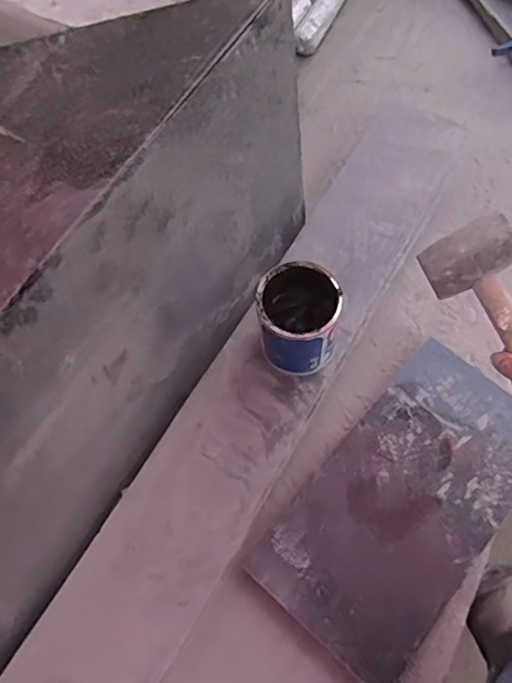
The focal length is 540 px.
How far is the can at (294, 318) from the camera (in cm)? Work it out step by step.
Endpoints: (300, 260), (300, 376)
Actual size ≈ 14.7 cm
Size in the image = 376 − 260 = 116 px
Depth = focal length × actual size / size in the image = 540 × 14.7 / 116 = 68.4 cm
